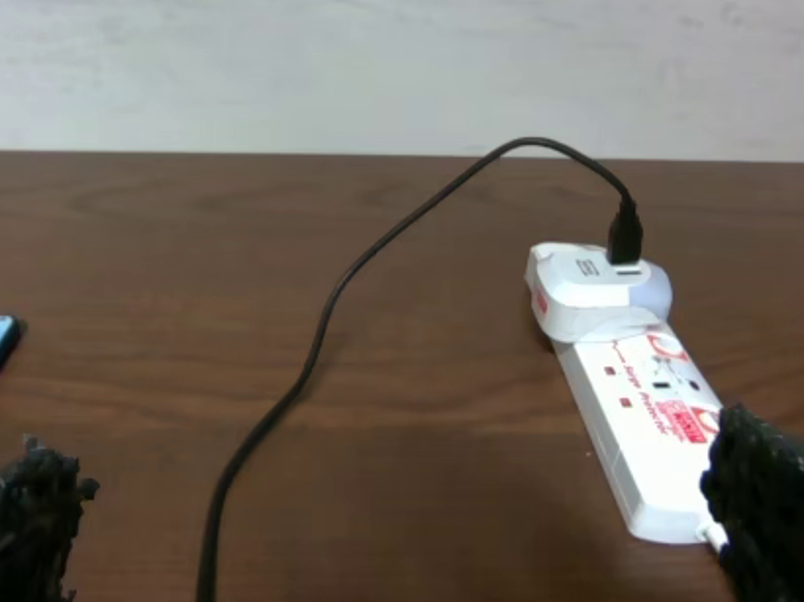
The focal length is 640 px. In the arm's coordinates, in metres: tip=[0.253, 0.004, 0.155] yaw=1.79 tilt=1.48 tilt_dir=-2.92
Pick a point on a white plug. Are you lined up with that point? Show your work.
White plug: at (593, 285)
Where the gripper would land, going straight down: below the image
Error right in the image: about 0.118 m
Error up in the image: about 0.218 m
Image right, in the arm's axes = (cos(yaw), sin(yaw)) = (cos(1.79), sin(1.79)) = (-0.217, 0.976)
Image up, in the arm's axes = (-sin(yaw), cos(yaw)) = (-0.976, -0.217)
Move = error right * image right + error up * image up = 0.118 * (-0.217, 0.976) + 0.218 * (-0.976, -0.217) = (-0.238, 0.068) m
Target = tip + move = (0.253, 0.004) + (-0.238, 0.068) = (0.015, 0.072) m
Distance to move = sqrt((-0.238)^2 + 0.068^2) = 0.248 m
Lined up (within 0.02 m)? 0.248 >= 0.02, so no
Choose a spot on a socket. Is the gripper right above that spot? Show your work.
Socket: at (640, 397)
Where the gripper would land, going straight down: below the image
Error right in the image: about 0.133 m
Error up in the image: about 0.168 m
Image right, in the arm's axes = (cos(yaw), sin(yaw)) = (cos(1.79), sin(1.79)) = (-0.217, 0.976)
Image up, in the arm's axes = (-sin(yaw), cos(yaw)) = (-0.976, -0.217)
Move = error right * image right + error up * image up = 0.133 * (-0.217, 0.976) + 0.168 * (-0.976, -0.217) = (-0.193, 0.093) m
Target = tip + move = (0.253, 0.004) + (-0.193, 0.093) = (0.060, 0.097) m
Distance to move = sqrt((-0.193)^2 + 0.093^2) = 0.214 m
Lined up (within 0.02 m)? 0.214 >= 0.02, so no
